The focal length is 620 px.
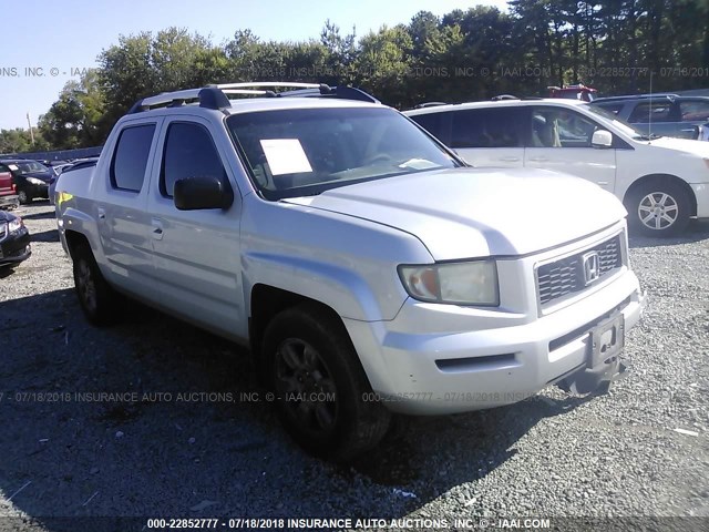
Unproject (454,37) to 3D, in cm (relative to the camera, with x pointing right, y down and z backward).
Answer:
(759, -1733, -4719)

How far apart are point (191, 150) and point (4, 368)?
2495 millimetres

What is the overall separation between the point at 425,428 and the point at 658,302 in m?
3.01

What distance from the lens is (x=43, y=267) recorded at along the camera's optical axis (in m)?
9.13

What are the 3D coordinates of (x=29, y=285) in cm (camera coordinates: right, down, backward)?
(-413, 25, -791)

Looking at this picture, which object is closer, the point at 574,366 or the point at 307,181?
the point at 574,366

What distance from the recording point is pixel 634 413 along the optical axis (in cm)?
352

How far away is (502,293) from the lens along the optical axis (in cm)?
269

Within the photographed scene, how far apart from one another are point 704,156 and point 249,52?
164 feet

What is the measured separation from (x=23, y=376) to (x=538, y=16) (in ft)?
152

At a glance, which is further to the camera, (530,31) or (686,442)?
(530,31)

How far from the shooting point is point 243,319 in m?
3.61

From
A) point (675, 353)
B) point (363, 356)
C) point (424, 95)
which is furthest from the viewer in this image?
point (424, 95)

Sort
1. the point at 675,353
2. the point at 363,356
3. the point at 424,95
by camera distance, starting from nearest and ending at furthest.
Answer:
the point at 363,356 → the point at 675,353 → the point at 424,95

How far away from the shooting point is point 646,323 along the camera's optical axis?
194 inches

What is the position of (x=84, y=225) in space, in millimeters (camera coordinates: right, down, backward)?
(-2387, -358, -5512)

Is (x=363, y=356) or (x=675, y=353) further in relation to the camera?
(x=675, y=353)

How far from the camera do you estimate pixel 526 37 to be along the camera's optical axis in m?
44.8

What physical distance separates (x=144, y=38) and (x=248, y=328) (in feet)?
188

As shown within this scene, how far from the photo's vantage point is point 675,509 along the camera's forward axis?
2.70 m

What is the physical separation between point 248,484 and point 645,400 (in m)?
2.33

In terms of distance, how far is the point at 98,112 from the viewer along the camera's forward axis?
201 feet

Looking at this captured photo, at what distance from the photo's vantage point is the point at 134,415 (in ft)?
13.0
